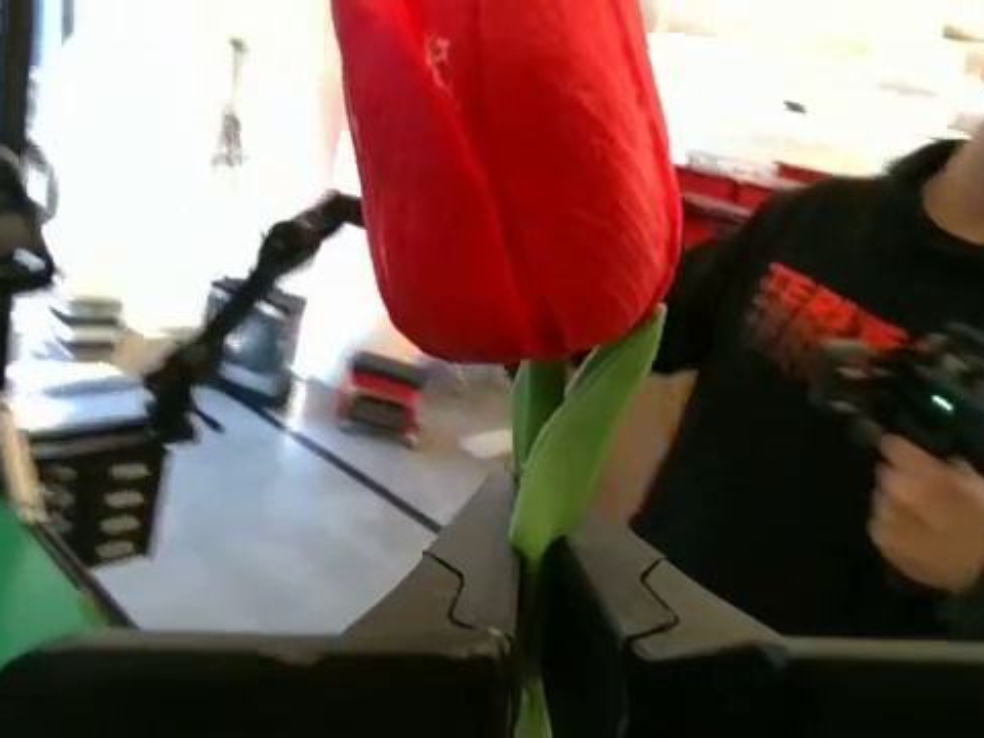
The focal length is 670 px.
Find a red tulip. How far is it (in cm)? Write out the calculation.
Location: (507, 124)
Edge pixels: (363, 192), (666, 143)
Apparent size = sqrt((666 - 363)**2 + (192 - 143)**2) = 307 px
Physical size ~ 3.5 cm
Distance from the camera = focal length * physical size / apparent size = 670 * 3.5 / 307 = 7.6 cm
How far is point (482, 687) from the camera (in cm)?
3.6
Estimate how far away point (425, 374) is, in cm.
347.0
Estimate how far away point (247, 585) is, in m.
2.02
